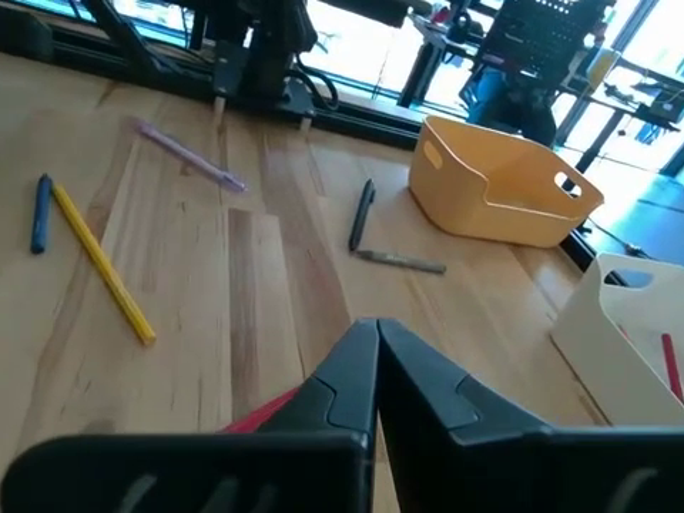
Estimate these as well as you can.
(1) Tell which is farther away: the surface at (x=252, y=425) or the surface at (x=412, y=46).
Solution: the surface at (x=412, y=46)
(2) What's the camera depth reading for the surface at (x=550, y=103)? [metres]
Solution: 2.79 m
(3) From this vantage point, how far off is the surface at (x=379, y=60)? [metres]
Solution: 3.29 m
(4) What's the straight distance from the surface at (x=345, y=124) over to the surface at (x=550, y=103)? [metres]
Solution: 2.63 m
